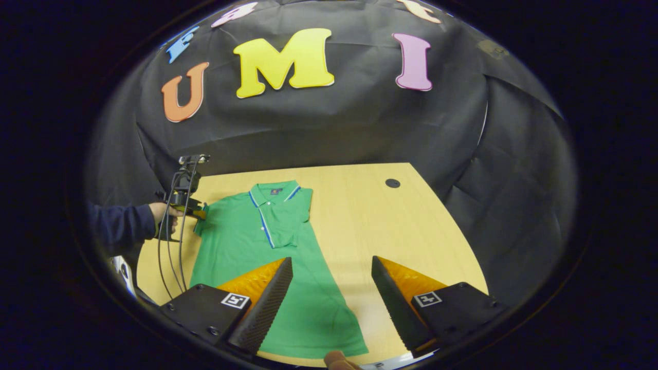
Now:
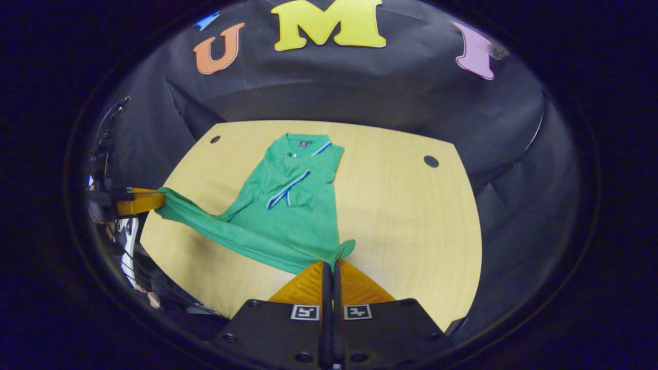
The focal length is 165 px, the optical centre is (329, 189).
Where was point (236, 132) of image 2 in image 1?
[208, 186]
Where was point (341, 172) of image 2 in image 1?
[314, 211]
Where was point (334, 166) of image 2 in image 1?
[307, 206]
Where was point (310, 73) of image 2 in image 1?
[270, 122]
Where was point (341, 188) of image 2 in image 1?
[318, 224]
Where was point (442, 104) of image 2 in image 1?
[391, 129]
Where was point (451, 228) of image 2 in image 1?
[430, 234]
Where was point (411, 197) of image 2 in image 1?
[383, 218]
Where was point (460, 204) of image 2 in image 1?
[431, 212]
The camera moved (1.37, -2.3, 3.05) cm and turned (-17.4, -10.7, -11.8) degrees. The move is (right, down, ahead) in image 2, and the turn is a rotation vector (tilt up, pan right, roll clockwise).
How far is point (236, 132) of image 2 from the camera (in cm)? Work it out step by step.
Match in image 1: (208, 186)
Lens distortion: too large to triangulate
Depth ≈ 58.5 cm
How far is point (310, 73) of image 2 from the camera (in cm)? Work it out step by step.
Match in image 1: (270, 122)
Lens distortion: too large to triangulate
Depth ≈ 40.2 cm
